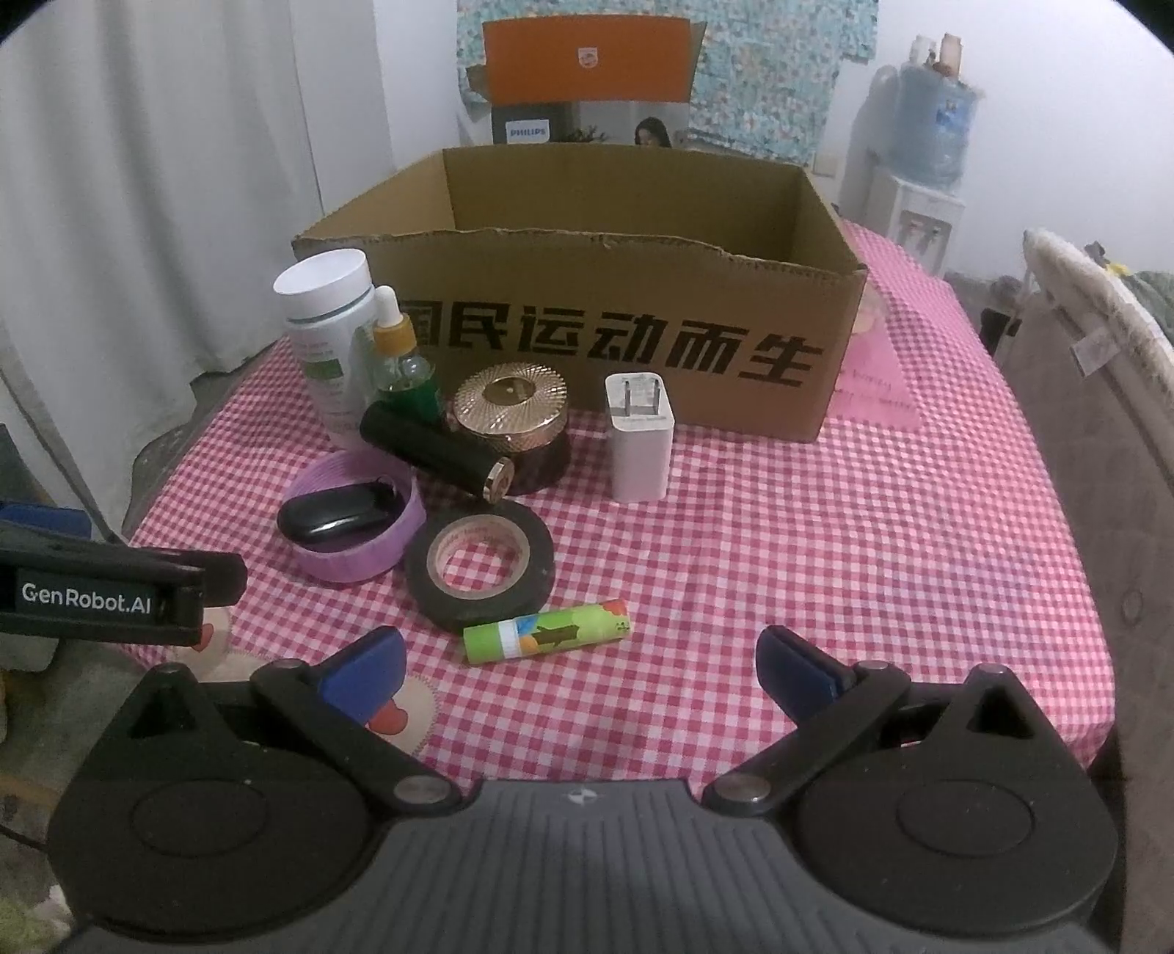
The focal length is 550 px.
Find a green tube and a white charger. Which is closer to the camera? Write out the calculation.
Green tube: pixel (556, 630), depth: about 20.6 cm
White charger: pixel (642, 422), depth: about 23.7 cm
Compare the depths: 20.6 < 23.7
Closer: green tube
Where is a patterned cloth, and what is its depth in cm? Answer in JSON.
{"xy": [927, 551], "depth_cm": 23.9}
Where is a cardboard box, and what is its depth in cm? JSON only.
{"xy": [703, 269], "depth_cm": 22.7}
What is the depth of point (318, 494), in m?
0.242
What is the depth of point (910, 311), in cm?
38.0
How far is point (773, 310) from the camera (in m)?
0.234
